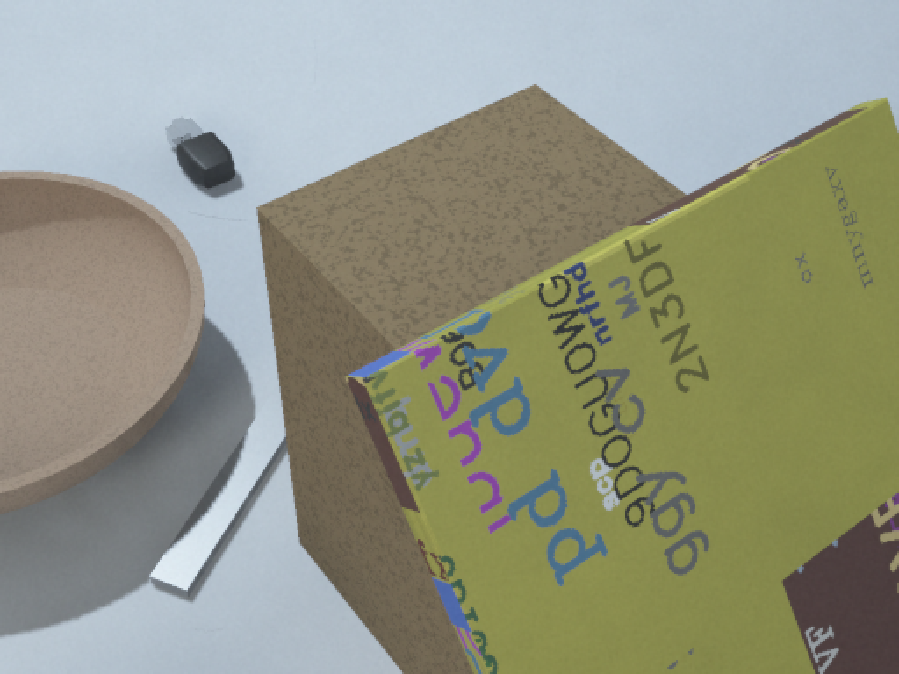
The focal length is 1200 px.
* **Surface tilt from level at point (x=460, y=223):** 0 degrees
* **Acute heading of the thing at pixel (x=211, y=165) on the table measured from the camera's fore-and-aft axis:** 36 degrees
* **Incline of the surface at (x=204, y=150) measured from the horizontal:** 2 degrees
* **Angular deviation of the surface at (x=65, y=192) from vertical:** 10 degrees
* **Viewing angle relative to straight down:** 44 degrees
